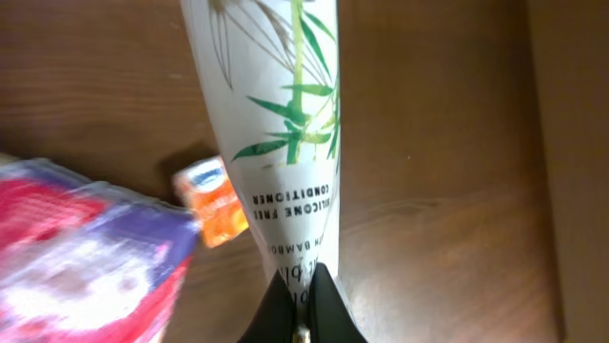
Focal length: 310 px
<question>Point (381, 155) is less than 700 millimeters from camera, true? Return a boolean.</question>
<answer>True</answer>
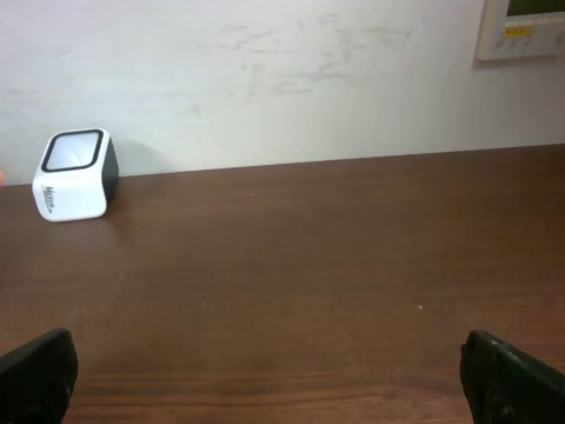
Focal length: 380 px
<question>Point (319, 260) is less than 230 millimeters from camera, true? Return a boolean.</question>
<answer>False</answer>
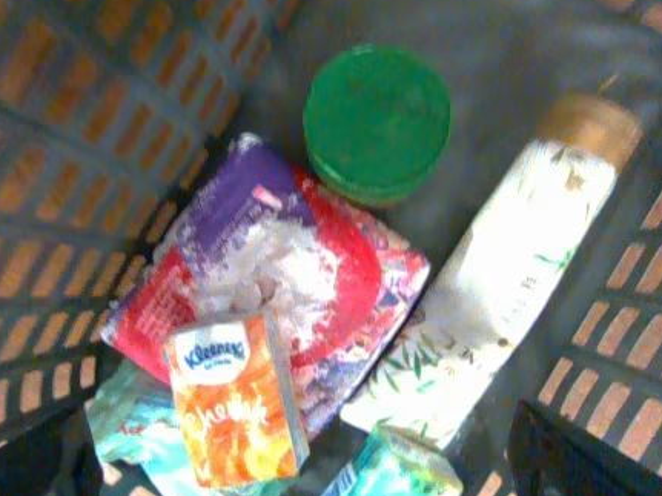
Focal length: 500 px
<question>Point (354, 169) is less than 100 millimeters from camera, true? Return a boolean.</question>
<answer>False</answer>
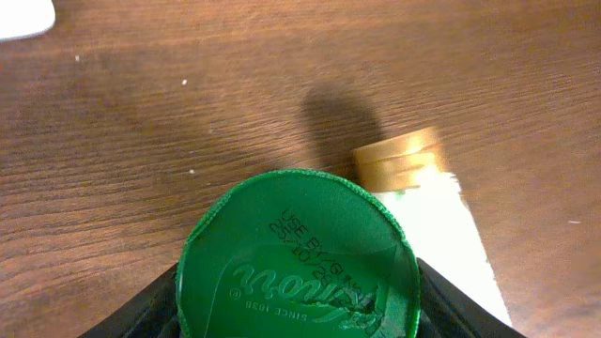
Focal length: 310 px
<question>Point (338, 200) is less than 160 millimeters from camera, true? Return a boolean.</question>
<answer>True</answer>
